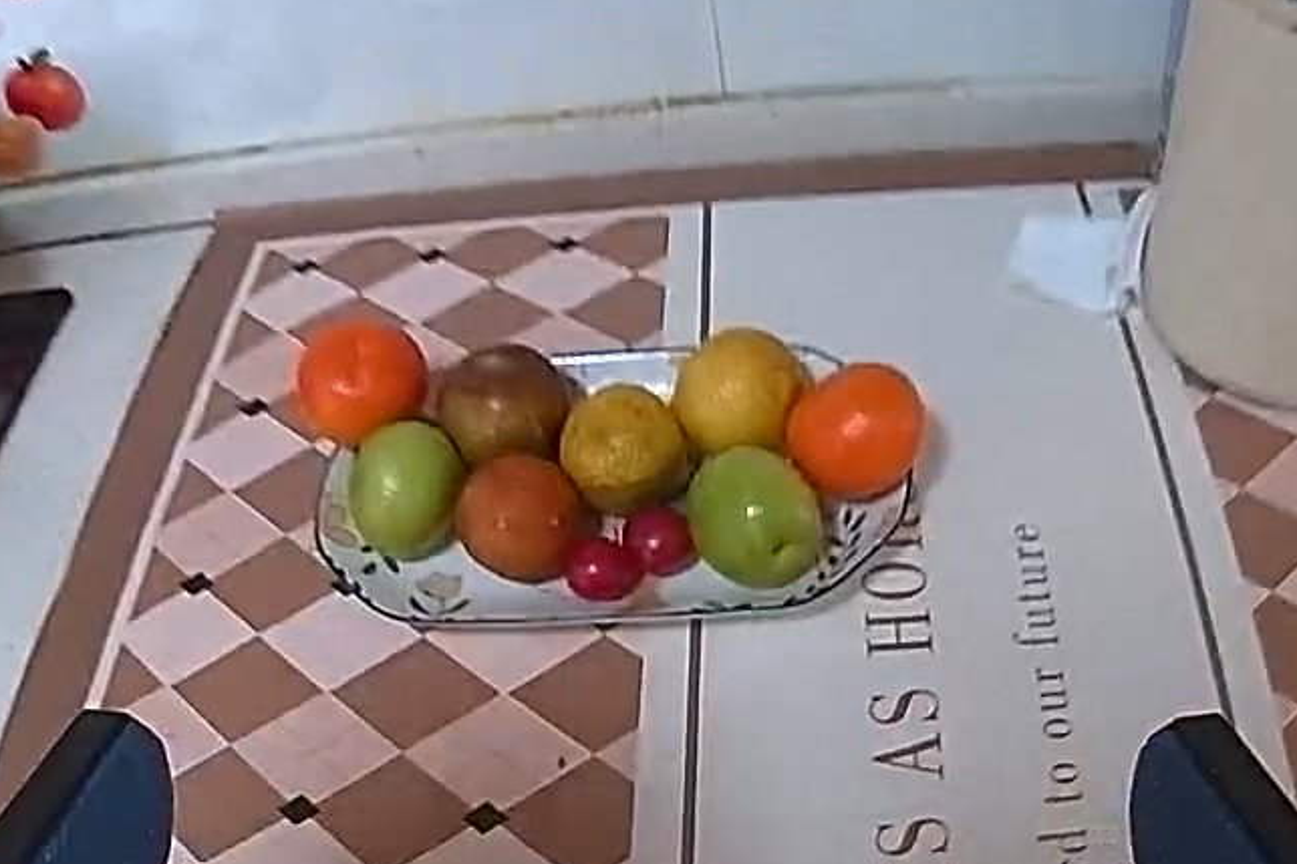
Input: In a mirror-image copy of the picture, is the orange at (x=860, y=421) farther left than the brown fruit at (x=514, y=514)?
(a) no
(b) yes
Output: (b) yes
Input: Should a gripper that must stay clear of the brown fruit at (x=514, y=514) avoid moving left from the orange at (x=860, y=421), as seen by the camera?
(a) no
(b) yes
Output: (b) yes
